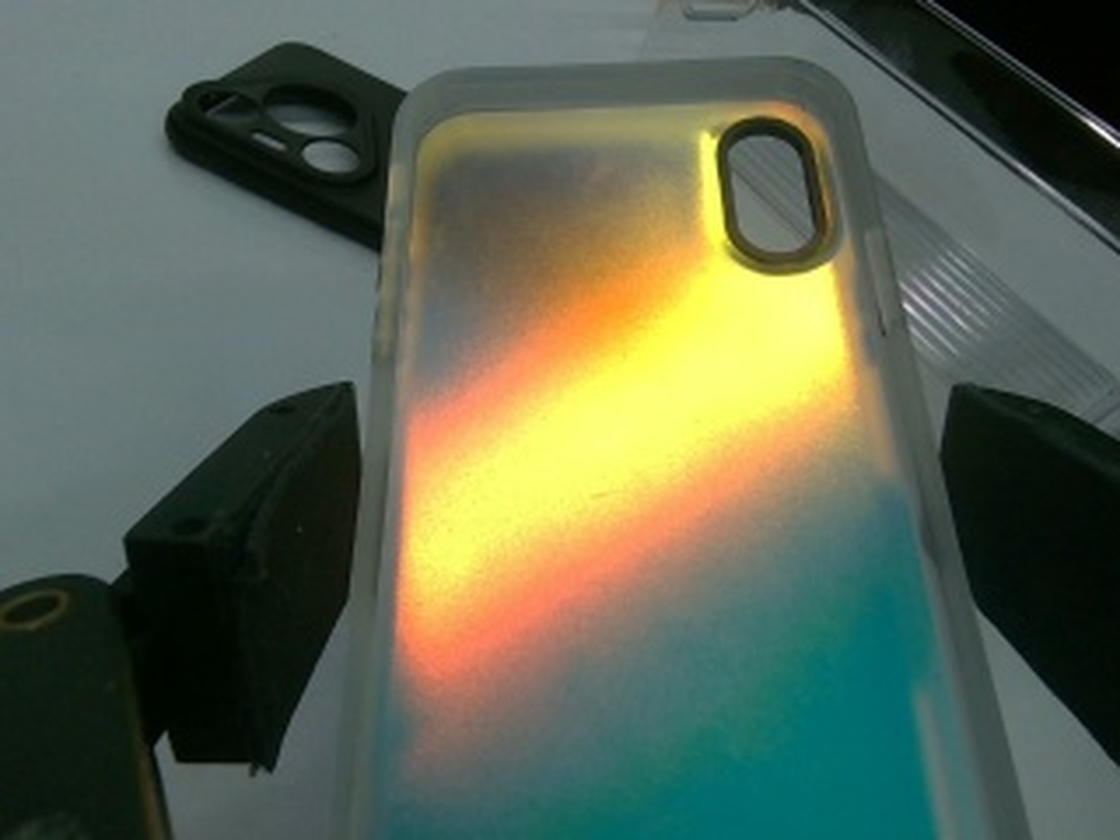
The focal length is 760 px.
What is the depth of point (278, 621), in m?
0.074
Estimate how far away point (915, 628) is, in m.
0.081
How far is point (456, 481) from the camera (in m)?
0.089
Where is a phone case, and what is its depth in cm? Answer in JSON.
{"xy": [666, 659], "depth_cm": 8.1}
